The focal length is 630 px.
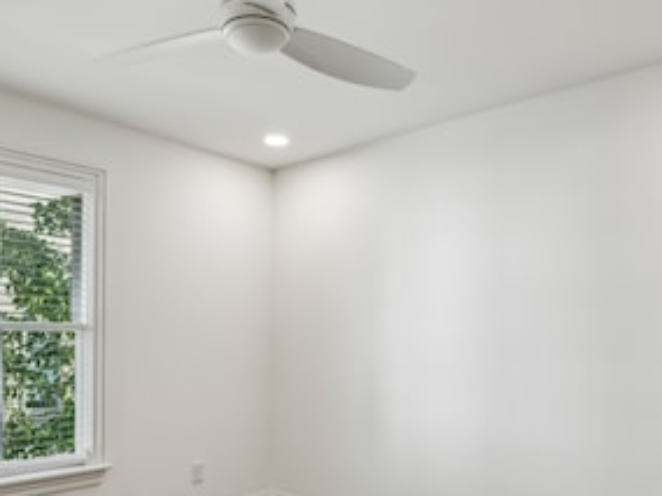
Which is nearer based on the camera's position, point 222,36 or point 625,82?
point 222,36

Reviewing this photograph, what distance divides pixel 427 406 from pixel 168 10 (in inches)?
98.8

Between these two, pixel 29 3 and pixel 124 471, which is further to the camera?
pixel 124 471

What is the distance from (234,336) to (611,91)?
2.71 metres

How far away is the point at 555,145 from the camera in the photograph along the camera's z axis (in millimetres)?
3361

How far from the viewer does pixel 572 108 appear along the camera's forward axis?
10.9ft

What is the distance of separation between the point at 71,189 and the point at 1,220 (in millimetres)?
436

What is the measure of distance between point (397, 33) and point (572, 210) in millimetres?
1271

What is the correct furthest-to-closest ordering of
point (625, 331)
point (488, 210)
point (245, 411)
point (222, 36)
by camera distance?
1. point (245, 411)
2. point (488, 210)
3. point (625, 331)
4. point (222, 36)

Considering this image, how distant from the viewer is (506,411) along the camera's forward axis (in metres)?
3.36

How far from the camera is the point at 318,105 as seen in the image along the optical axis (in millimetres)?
3559

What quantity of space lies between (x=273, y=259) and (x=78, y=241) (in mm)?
1521

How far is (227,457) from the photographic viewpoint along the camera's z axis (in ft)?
13.8

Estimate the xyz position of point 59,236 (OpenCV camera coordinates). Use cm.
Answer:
(-155, -5, 353)

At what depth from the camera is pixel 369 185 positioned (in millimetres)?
4181

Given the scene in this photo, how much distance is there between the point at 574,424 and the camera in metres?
3.12

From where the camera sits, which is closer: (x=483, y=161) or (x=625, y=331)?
(x=625, y=331)

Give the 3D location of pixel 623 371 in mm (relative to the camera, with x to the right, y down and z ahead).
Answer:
(1378, 600, 3008)

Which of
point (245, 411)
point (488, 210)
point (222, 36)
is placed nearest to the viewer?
point (222, 36)

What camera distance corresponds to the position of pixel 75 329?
3.50 meters

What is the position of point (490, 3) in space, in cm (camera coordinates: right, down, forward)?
(60, -92, 257)

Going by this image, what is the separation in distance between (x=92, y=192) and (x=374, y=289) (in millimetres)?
1823

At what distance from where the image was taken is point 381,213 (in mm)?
4091
